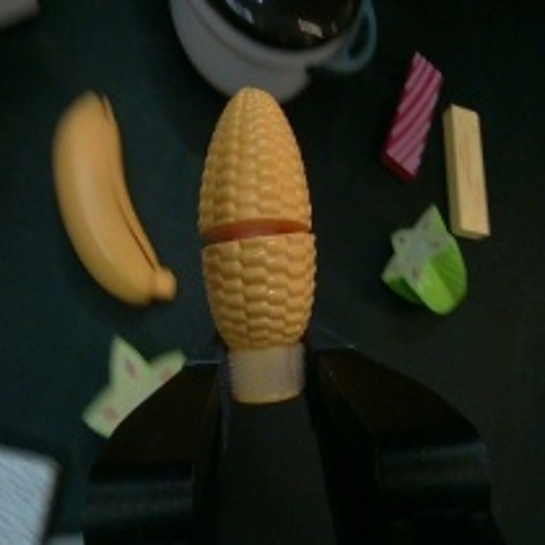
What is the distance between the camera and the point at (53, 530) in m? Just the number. 0.201
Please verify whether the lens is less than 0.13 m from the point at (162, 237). no
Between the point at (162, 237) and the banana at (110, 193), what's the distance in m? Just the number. 0.039
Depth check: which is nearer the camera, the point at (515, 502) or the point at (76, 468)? point at (76, 468)
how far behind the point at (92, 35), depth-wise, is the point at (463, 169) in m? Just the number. 0.048
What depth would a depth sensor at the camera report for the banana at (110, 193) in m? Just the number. 0.218
